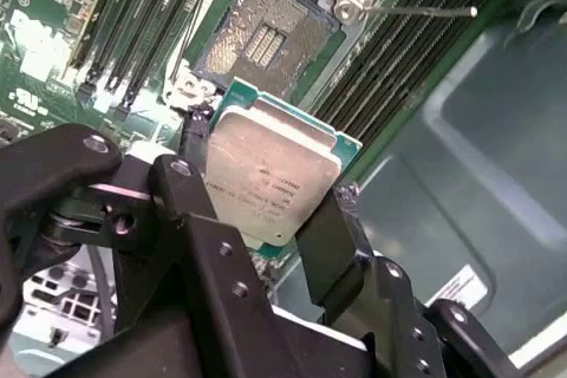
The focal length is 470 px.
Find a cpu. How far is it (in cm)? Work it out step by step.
Position in the image: (271, 171)
Endpoints: (207, 141), (321, 202)
Size in pixels = sqrt((321 - 207)**2 + (202 - 141)**2) = 129 px
Real size ~ 4.2 cm
Distance from the camera = focal length * real size / size in pixels = 470 * 4.2 / 129 = 15.3 cm
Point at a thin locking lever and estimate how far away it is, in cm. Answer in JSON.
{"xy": [453, 12], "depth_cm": 16.7}
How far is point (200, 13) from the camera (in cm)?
22.5
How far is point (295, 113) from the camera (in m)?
0.145
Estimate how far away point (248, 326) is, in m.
0.072
